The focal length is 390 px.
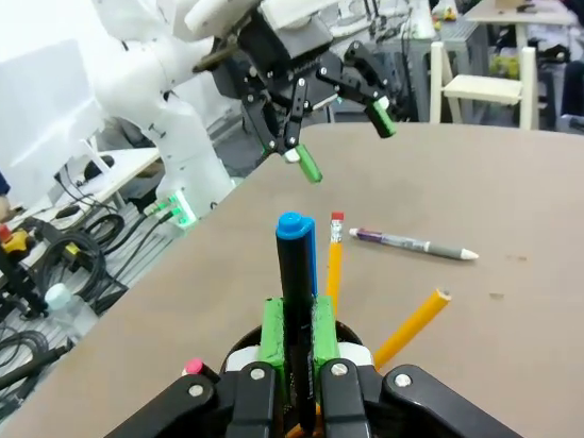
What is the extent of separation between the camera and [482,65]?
2.24 metres

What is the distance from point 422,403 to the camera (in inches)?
3.22

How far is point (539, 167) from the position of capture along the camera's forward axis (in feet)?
1.43

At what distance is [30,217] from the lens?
100.1 centimetres

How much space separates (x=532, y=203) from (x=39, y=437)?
1.949ft

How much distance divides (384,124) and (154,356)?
12.73 inches

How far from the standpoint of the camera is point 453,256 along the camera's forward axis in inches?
13.80

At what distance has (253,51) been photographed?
0.33m

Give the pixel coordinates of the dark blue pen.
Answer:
(295, 281)

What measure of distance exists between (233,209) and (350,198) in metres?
0.17

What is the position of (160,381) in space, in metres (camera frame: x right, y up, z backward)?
(-0.123, -0.150, -0.323)

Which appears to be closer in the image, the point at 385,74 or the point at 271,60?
the point at 271,60

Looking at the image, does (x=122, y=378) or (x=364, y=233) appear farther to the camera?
(x=364, y=233)

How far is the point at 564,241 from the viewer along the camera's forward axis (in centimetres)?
32.4

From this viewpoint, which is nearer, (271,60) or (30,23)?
(271,60)

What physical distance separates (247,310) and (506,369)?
9.65 inches

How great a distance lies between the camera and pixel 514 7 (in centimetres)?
162.9

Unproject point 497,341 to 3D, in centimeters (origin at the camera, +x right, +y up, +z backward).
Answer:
(16.3, -9.6, -26.6)
